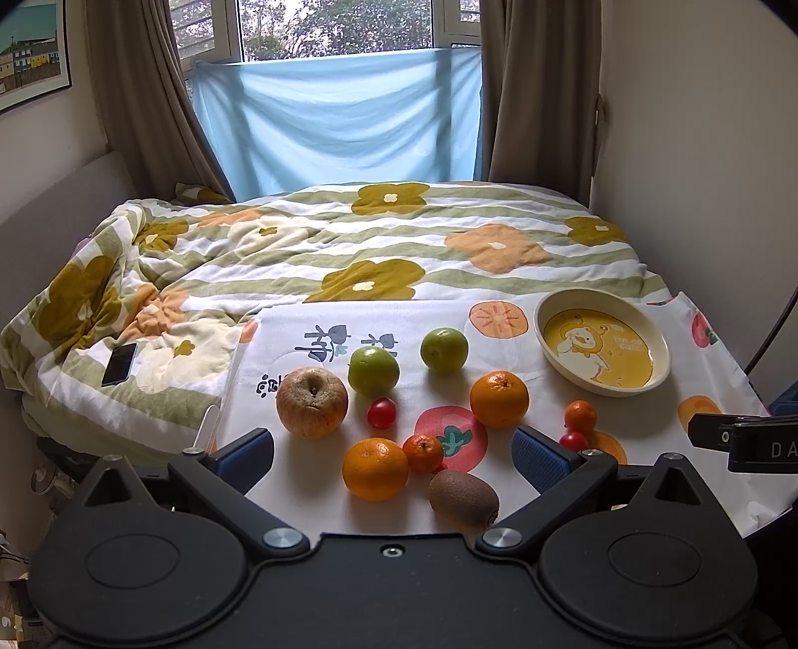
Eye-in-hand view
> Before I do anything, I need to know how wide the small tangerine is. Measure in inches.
1.3
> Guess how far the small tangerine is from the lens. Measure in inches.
12.7
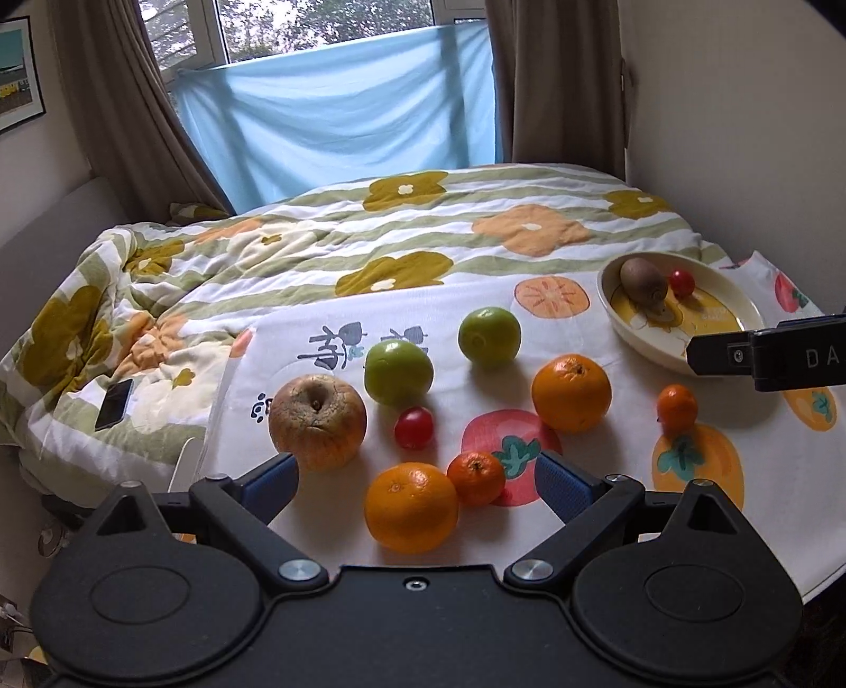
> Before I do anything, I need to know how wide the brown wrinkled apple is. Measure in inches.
2.7
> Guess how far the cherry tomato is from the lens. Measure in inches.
11.1
